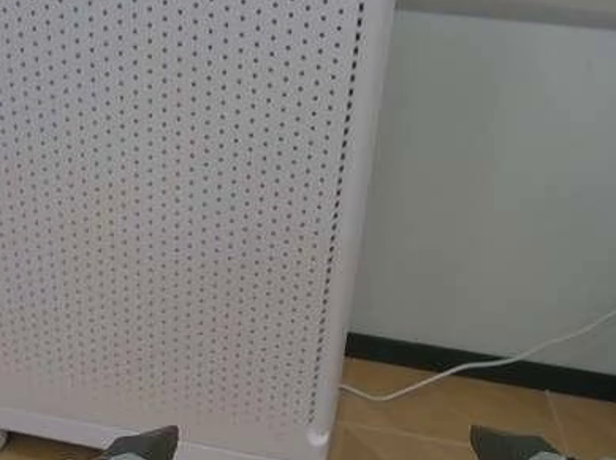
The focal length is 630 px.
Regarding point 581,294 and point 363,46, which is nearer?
point 363,46

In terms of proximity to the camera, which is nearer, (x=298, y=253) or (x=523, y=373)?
(x=298, y=253)

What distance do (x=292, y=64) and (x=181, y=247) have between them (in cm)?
25.7

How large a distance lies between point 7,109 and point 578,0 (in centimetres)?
88.0

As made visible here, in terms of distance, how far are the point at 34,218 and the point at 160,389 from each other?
0.924 ft

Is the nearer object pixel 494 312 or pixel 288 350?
pixel 288 350

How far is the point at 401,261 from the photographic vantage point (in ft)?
4.086

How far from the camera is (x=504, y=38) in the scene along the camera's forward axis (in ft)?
3.571

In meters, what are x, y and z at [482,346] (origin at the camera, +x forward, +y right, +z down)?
(1.276, 0.358, 0.242)

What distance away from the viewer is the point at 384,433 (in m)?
1.092

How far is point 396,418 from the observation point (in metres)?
1.137

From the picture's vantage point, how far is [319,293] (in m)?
0.760

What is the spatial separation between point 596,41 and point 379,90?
0.561 metres

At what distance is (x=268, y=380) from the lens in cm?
81.2

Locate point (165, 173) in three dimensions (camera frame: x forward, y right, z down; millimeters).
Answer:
(741, -169, -66)

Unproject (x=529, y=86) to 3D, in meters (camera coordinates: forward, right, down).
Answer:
(1.106, 0.379, -0.245)

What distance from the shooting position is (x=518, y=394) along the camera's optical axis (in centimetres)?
125.3

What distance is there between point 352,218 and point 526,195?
55.7 centimetres

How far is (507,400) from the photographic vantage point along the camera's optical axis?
4.037ft

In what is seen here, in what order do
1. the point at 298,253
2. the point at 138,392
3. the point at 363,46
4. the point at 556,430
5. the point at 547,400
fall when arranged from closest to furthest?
the point at 363,46 → the point at 298,253 → the point at 138,392 → the point at 556,430 → the point at 547,400

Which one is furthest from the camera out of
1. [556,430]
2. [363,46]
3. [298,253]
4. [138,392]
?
[556,430]

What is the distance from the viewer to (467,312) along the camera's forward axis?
1.256 meters

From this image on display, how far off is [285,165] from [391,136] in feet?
1.624
